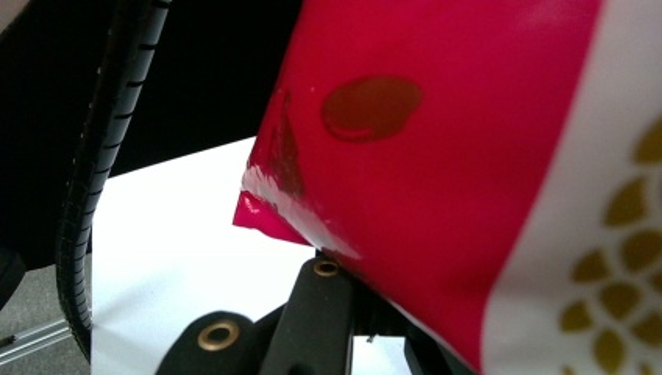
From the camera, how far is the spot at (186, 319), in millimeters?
206 mm
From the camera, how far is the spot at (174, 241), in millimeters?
269 mm
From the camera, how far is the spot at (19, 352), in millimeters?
937 mm
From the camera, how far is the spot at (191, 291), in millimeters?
224 mm
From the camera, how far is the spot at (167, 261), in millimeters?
250 mm
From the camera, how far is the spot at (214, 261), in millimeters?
246 mm
